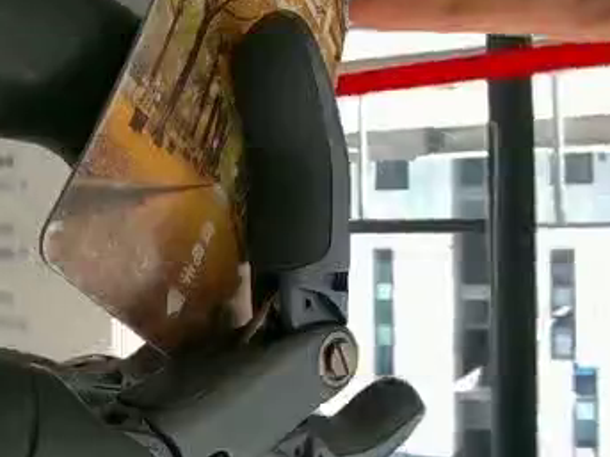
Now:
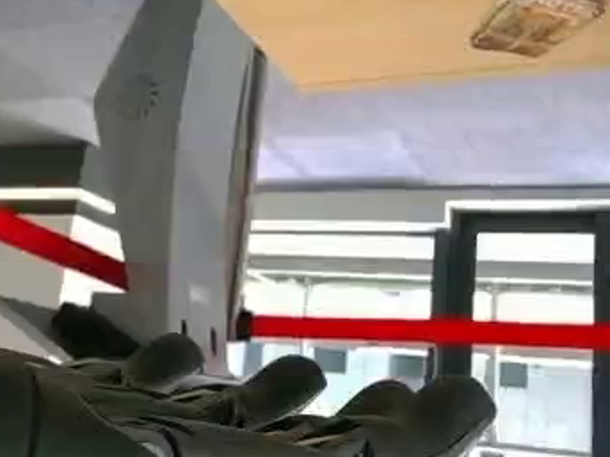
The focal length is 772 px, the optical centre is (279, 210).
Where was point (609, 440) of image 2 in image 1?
out of view
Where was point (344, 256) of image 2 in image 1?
[396, 62]
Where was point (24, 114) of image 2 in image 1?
out of view
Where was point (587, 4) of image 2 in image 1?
out of view
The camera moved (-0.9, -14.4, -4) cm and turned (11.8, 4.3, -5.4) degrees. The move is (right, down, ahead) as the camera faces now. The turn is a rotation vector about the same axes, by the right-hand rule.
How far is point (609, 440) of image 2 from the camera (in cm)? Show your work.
Same point in image 1: out of view, so can't triangulate
Estimated depth ≈ 346.6 cm
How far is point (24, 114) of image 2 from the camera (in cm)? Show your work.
Same point in image 1: out of view, so can't triangulate
Estimated depth ≈ 332.5 cm
